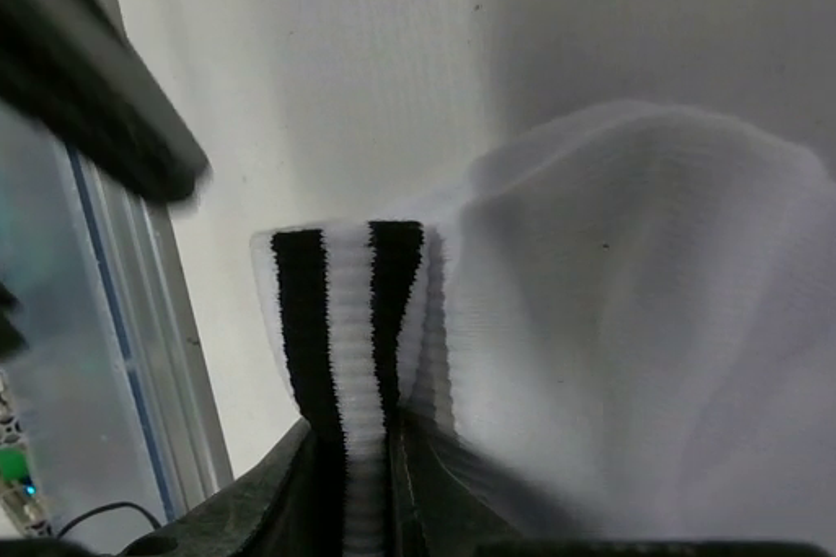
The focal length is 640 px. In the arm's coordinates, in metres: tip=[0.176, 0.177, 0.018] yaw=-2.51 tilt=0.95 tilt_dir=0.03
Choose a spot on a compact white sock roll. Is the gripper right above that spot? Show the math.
Compact white sock roll: pixel (641, 302)
Where the gripper would land: (396, 410)
Error right in the picture: about 0.057 m
Error up in the picture: about 0.042 m
Picture right, in the arm's axes = (cos(yaw), sin(yaw)) = (cos(-2.51), sin(-2.51)) = (-0.807, -0.590)
Picture up, in the arm's axes = (-sin(yaw), cos(yaw)) = (0.590, -0.807)
Move = error right * picture right + error up * picture up = 0.057 * (-0.807, -0.590) + 0.042 * (0.590, -0.807) = (-0.021, -0.068) m
New position = tip + move = (0.176, 0.177) + (-0.021, -0.068) = (0.155, 0.109) m
Distance to move = sqrt((-0.021)^2 + (-0.068)^2) = 0.071 m
Lined up (within 0.02 m)? 0.071 >= 0.02, so no
